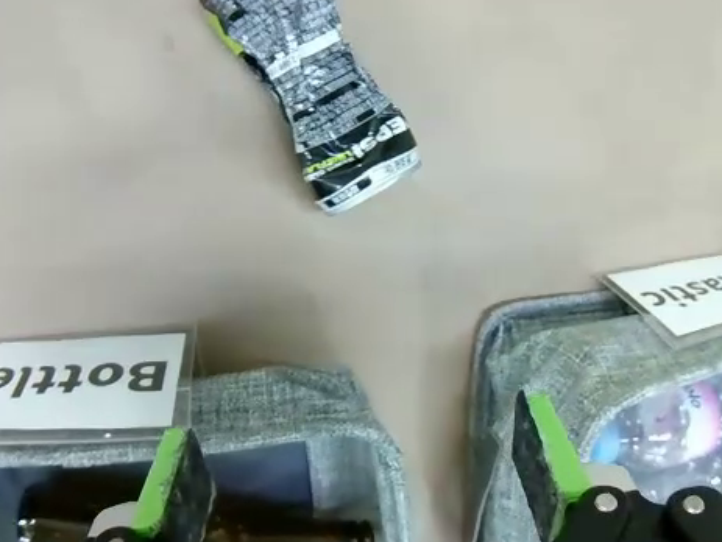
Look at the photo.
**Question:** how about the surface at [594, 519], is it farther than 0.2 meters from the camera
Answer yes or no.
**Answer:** no

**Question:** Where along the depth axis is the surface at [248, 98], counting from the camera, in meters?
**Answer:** 0.279 meters

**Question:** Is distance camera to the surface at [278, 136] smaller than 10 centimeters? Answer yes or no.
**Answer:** no

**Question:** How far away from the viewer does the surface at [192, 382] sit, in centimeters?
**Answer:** 25.9 centimeters

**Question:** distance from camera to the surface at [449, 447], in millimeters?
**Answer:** 332 millimeters

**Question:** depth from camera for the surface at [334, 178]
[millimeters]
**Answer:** 247 millimeters

